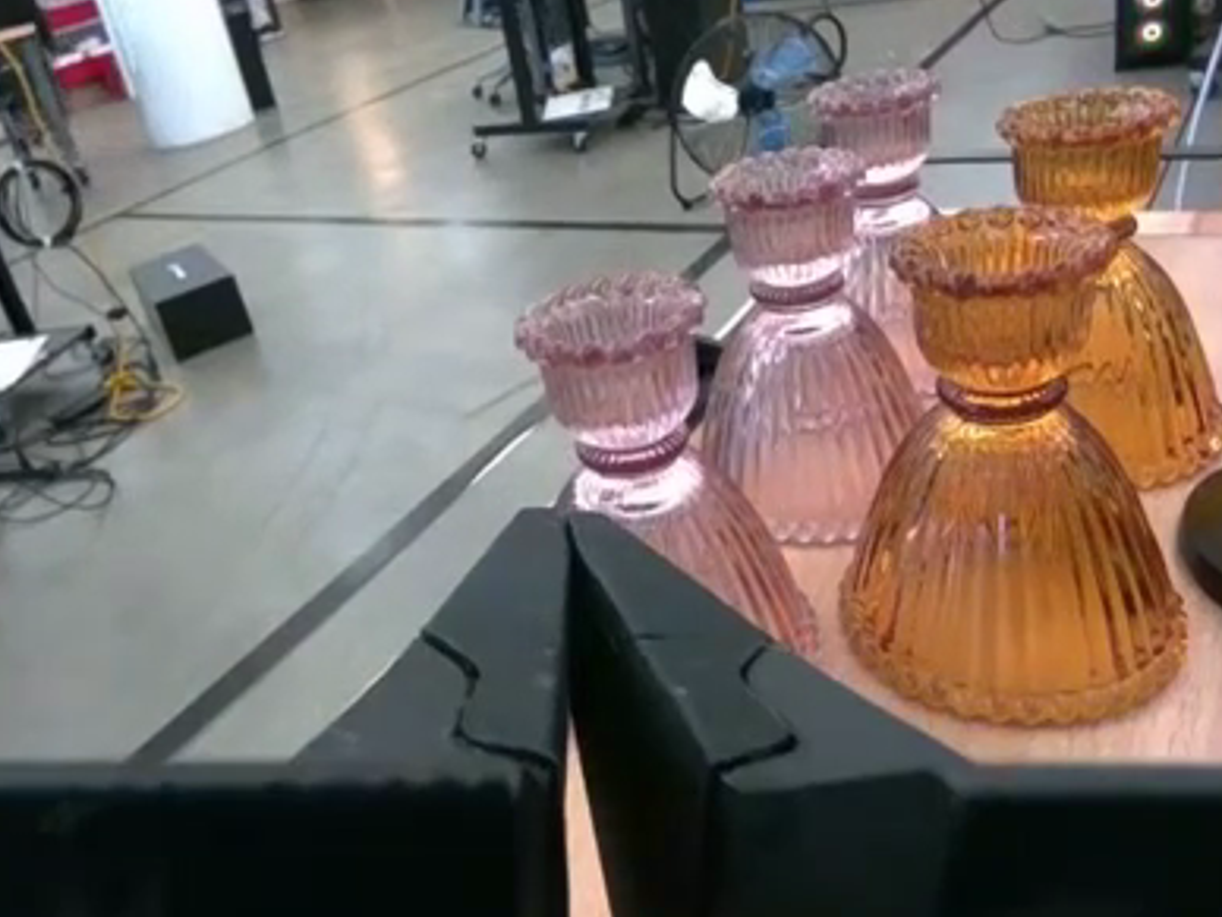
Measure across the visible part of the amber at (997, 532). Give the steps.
Real size ≈ 10.6 cm
Endpoints: (941, 219), (1032, 721)
Size in the image = √((1032 - 941)² + (721 - 219)²) = 510 px
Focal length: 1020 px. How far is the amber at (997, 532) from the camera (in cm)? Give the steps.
Distance = focal length · real size / size in the image = 1020 · 10.6 / 510 = 21.2 cm
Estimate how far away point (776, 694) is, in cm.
6.6
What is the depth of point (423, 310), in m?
3.009
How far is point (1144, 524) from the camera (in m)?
0.211
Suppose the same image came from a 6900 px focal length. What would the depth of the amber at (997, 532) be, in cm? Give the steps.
Distance = focal length · real size / size in the image = 6900 · 10.6 / 510 = 143.4 cm
